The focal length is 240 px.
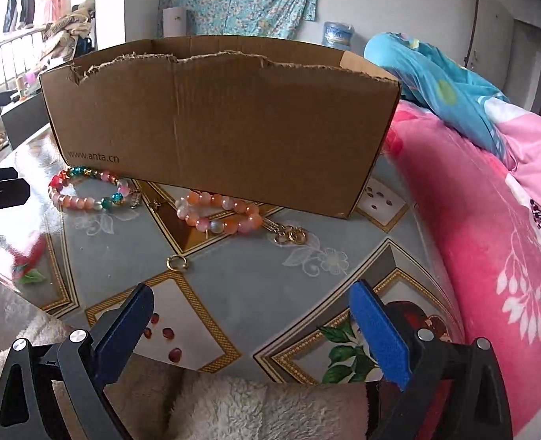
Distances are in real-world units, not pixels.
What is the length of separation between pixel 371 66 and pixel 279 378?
0.243 meters

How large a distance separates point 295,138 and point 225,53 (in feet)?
0.227

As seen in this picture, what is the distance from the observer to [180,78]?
0.412ft

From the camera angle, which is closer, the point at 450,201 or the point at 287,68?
the point at 287,68

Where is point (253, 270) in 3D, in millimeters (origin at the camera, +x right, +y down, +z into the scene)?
(-10, 31, 150)

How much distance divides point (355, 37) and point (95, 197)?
2.304 m

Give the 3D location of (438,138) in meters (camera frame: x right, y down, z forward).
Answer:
(0.261, -0.123, 0.294)

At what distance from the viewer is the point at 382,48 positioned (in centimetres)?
39.2

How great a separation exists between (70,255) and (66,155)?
0.428ft

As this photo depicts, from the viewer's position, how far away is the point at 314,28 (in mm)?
1584

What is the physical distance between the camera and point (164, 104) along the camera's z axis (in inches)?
5.53

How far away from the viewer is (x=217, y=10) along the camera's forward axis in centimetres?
145.9

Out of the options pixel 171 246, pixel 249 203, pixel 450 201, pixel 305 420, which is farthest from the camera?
pixel 450 201

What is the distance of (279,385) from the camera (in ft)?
0.334

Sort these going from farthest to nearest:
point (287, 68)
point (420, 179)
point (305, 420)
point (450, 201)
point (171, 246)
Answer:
point (420, 179), point (450, 201), point (171, 246), point (287, 68), point (305, 420)

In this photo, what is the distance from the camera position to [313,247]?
169 millimetres

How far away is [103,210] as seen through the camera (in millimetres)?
166

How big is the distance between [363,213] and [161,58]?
0.639 ft

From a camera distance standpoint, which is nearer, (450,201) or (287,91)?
(287,91)

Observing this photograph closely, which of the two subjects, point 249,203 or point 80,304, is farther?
point 249,203

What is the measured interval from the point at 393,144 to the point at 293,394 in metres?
0.371

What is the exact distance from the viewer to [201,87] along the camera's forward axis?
0.130 metres

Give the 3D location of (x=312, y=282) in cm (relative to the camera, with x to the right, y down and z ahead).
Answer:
(2.7, 3.9, 14.9)
